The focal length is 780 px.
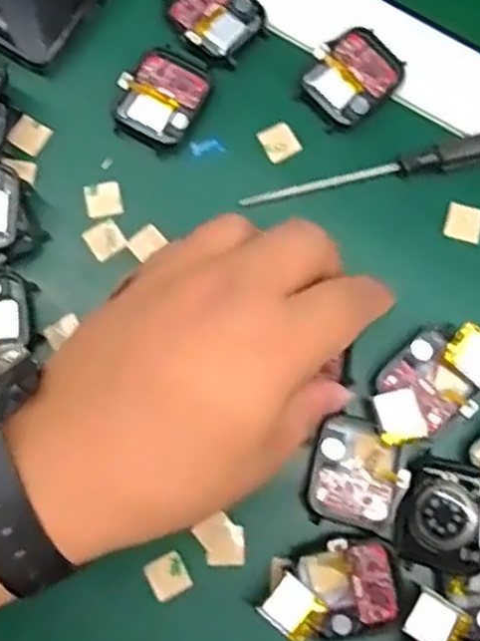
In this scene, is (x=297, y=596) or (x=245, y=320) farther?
(x=297, y=596)

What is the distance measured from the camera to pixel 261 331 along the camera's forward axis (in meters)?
0.264

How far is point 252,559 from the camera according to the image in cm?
33.4

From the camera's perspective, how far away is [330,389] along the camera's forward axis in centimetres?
32.3

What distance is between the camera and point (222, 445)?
0.262 metres

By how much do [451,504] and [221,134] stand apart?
18.9 cm

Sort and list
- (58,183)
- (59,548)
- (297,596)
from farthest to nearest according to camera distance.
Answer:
(58,183), (297,596), (59,548)

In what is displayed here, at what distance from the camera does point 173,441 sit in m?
0.253

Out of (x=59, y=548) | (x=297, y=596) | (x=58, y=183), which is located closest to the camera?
(x=59, y=548)

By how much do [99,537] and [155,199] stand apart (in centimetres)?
16.3

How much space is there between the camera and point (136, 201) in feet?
1.174

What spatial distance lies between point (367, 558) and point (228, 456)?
97 millimetres

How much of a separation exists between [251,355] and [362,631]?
0.138 meters

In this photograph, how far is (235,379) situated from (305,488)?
98 mm

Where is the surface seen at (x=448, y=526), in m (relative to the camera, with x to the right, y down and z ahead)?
(0.083, 0.082, 0.321)

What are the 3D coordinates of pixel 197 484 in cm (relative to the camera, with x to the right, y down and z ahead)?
(-1.4, 5.4, 26.3)

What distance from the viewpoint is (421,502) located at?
32.6 cm

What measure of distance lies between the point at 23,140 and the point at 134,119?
0.173 feet

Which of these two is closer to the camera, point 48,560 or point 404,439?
point 48,560

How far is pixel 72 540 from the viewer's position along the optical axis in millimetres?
246

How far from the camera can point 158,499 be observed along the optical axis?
0.257 m

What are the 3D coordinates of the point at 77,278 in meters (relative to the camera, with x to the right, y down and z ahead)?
(-0.074, -0.019, 0.352)

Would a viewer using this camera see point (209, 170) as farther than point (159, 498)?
Yes
